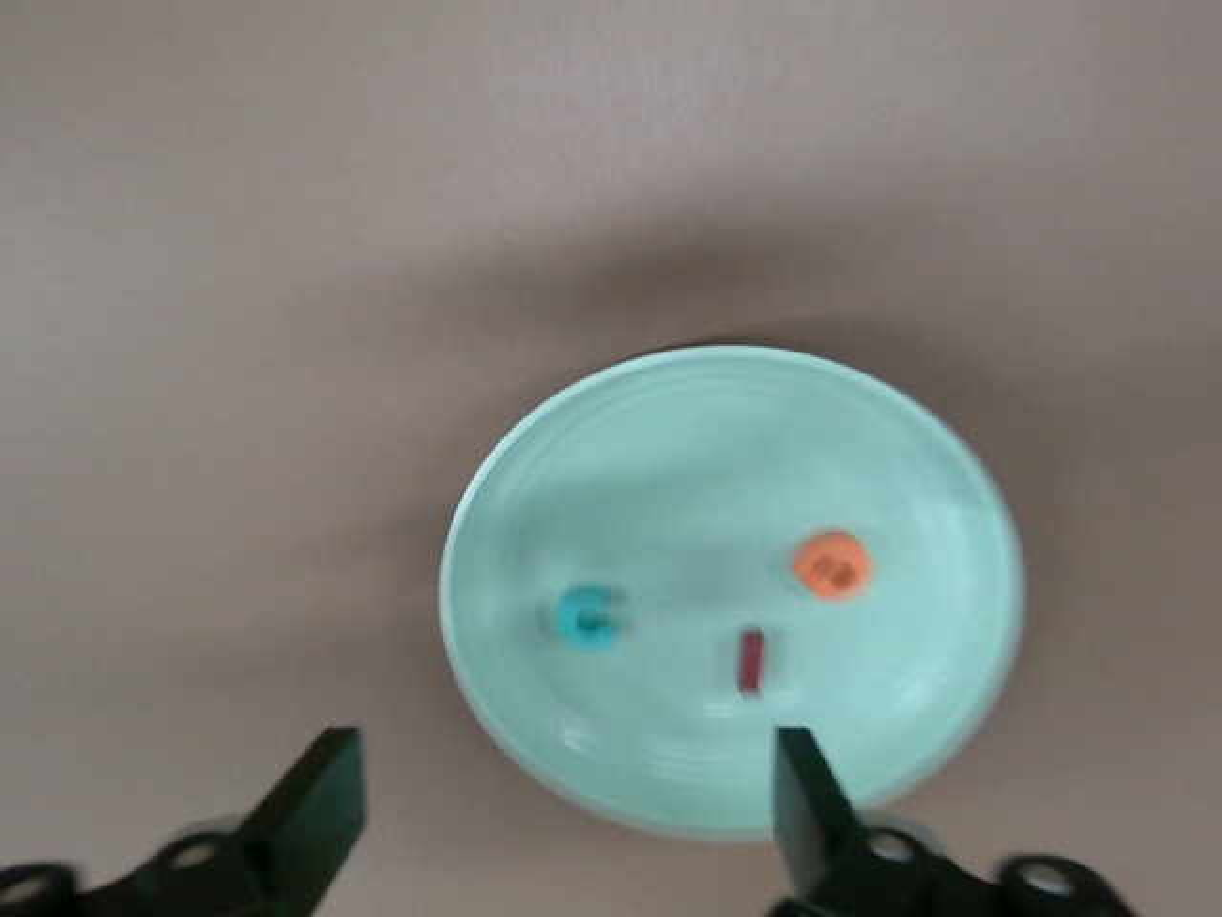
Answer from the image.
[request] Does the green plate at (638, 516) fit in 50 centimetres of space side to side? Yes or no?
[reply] Yes
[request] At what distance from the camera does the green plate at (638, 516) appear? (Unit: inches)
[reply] Looks like 10.4 inches.
